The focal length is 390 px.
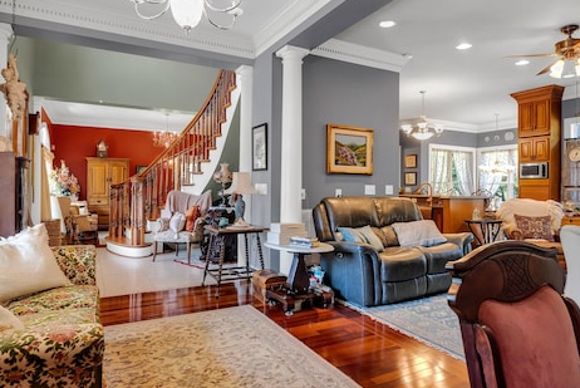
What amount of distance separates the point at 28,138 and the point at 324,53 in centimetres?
424

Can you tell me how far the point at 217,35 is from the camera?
4.47 meters

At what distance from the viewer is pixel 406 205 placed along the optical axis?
4715mm

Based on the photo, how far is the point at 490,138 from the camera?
32.1ft

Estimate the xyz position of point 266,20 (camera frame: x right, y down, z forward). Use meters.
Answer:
(-0.25, -1.89, 4.15)

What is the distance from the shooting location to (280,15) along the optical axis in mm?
3964

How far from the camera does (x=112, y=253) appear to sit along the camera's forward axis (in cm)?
670

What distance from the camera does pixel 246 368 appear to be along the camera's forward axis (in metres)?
2.48

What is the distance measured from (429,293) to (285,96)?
2574 millimetres

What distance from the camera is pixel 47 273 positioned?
2603 millimetres

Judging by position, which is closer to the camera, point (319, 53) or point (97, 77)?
point (319, 53)

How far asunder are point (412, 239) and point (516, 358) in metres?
3.49

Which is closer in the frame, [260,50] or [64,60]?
[260,50]

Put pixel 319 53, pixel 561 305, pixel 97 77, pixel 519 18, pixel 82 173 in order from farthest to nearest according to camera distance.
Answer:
pixel 82 173 > pixel 97 77 > pixel 319 53 > pixel 519 18 > pixel 561 305

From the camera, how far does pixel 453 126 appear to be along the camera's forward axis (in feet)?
31.9

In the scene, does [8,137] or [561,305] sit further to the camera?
[8,137]

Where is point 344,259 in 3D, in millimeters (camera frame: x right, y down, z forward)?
(552, 643, 3883)

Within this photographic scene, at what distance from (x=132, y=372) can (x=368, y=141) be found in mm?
3643

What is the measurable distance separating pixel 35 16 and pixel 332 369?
4141mm

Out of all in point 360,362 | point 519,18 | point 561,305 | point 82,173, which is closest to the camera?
point 561,305

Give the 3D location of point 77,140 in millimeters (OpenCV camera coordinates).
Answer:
(-5773, -1497, 10864)

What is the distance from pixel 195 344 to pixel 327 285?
163 cm

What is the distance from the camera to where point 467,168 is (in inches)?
398
